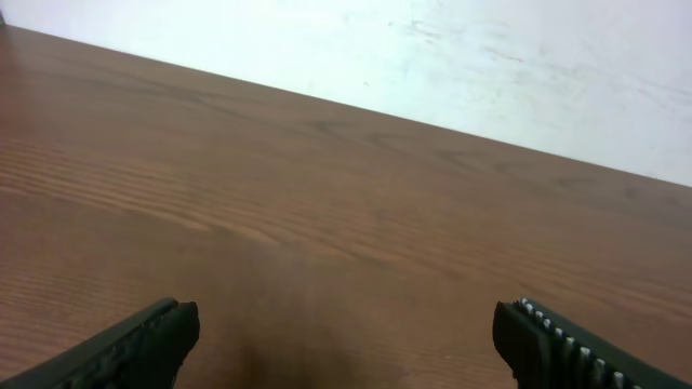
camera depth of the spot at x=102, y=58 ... 54 cm.
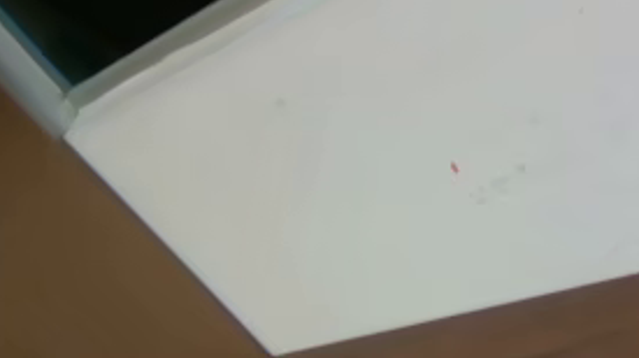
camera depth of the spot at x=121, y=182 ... 81 cm.
